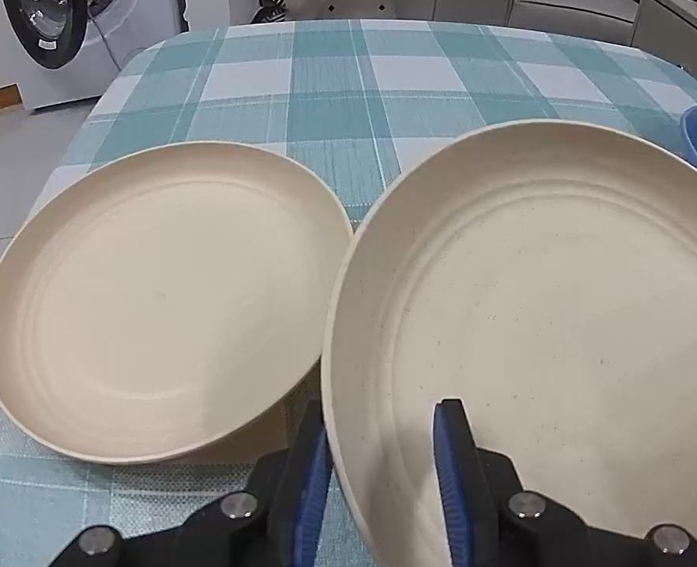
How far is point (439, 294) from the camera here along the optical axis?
156 millimetres

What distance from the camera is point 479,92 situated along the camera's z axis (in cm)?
38.2

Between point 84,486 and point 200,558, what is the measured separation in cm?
14.5

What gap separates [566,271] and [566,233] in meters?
0.017

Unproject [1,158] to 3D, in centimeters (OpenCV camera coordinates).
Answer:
(-108.2, -38.4, 115.8)

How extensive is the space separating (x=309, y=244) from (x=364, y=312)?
0.366 ft

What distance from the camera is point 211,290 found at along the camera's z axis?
235mm

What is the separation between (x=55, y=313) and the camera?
22.0cm

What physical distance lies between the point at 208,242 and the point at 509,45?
407 millimetres

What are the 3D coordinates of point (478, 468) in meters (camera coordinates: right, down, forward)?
(0.026, 0.037, 0.089)

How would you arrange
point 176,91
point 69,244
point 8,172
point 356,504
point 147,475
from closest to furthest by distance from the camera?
point 356,504 < point 147,475 < point 69,244 < point 176,91 < point 8,172

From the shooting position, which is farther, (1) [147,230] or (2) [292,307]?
(1) [147,230]

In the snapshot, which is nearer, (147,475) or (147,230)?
(147,475)

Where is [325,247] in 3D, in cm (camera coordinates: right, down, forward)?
(-1.2, -1.8, 23.7)

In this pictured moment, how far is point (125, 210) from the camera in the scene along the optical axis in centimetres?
26.6

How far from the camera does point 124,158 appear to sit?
0.884 feet

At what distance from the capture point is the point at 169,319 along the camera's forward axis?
22.5 cm

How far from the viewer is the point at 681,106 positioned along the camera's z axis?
1.340ft

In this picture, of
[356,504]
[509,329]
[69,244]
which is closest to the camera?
[356,504]

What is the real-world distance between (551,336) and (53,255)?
0.847ft

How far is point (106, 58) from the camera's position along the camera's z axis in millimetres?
1185

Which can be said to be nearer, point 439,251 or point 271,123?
point 439,251

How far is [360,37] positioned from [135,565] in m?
0.502
